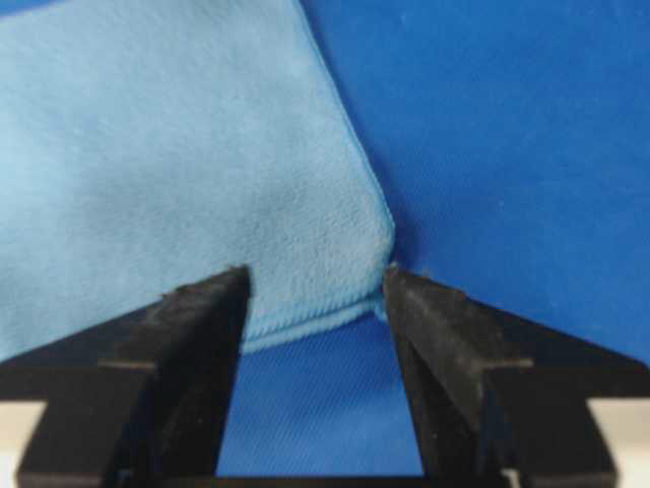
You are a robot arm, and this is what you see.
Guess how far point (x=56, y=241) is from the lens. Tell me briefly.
Looks like 236 mm.
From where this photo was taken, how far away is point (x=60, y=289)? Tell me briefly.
230 mm from the camera.
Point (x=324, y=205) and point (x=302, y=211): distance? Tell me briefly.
About 8 mm, straight-line.
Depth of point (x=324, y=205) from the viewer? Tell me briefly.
Estimated at 240 mm.
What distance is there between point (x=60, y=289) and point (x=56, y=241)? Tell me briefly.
~18 mm
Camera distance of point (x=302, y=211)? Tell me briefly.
240 mm from the camera.
